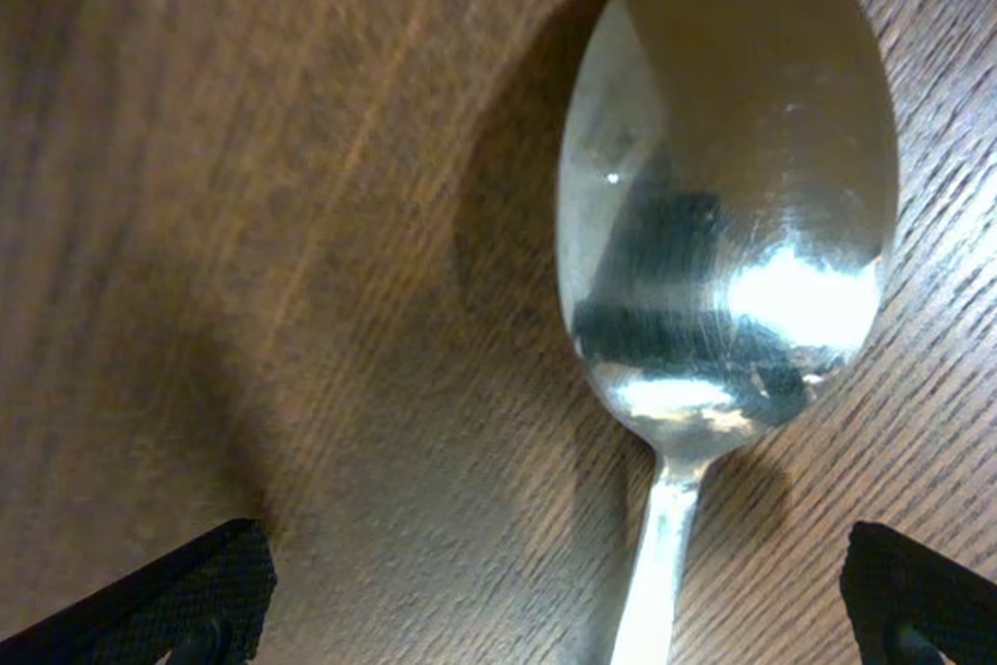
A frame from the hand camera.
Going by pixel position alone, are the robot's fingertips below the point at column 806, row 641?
no

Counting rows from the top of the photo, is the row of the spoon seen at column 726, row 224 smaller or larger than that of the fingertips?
smaller

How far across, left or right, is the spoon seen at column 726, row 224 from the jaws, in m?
0.02 right

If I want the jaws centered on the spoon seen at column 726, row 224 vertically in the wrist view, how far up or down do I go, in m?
0.05 up

